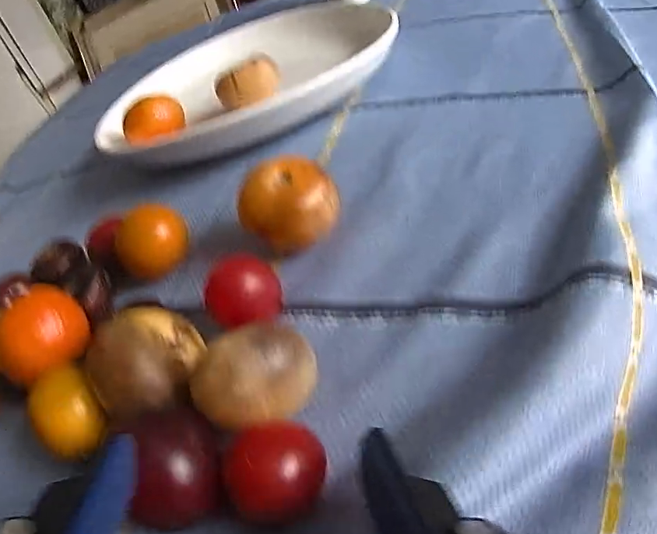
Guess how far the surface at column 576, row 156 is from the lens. approx. 209 mm
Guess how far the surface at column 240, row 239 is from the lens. approx. 241 mm
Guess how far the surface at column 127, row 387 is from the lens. approx. 144 mm
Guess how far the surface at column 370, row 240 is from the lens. approx. 211 mm
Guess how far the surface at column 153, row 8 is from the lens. approx. 1330 mm
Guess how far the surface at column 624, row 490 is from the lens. approx. 103 mm
